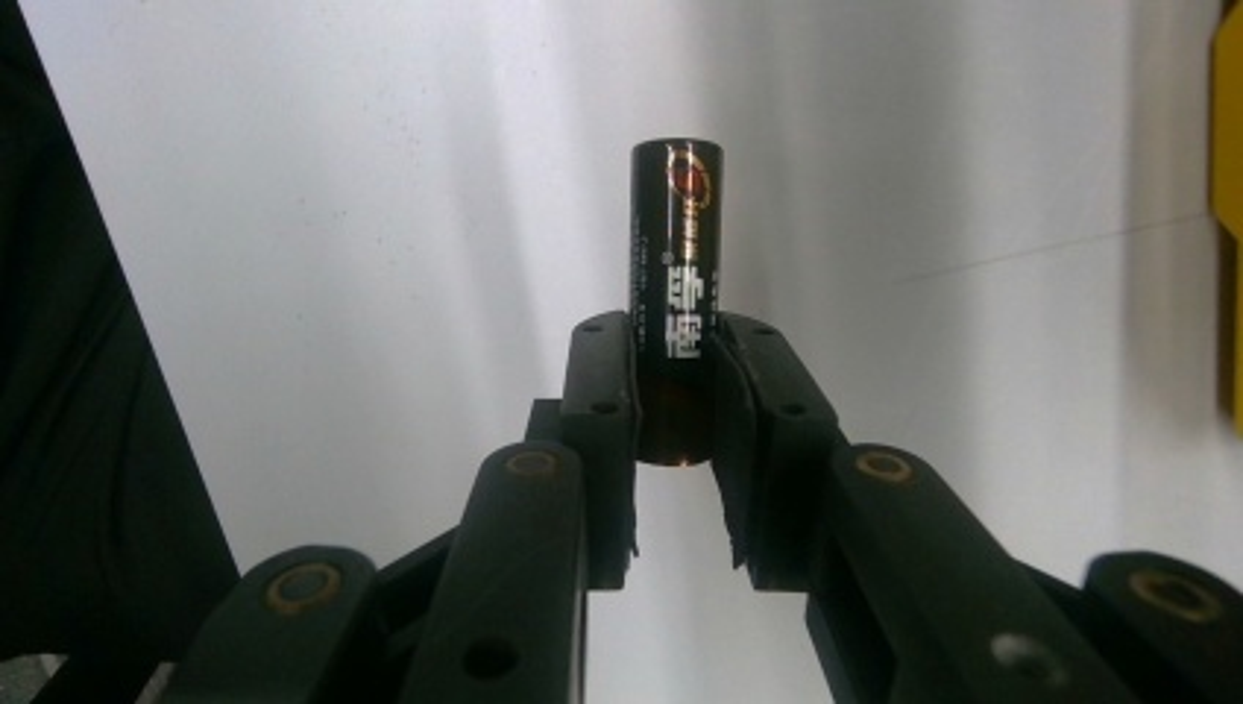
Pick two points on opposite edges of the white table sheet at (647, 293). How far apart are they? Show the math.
Actual size ≈ 31.3 cm
Edges: (139, 293), (1215, 293)
Size in the image = 1215 - 139 = 1076 px
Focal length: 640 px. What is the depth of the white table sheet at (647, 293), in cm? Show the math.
Depth = focal length · actual size / size in the image = 640 · 31.3 / 1076 = 18.6 cm
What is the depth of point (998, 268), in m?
0.187
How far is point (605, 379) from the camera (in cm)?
8.3
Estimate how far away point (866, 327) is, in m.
0.189
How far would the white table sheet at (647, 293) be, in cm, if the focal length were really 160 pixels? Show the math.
Depth = focal length · actual size / size in the image = 160 · 31.3 / 1076 = 4.7 cm
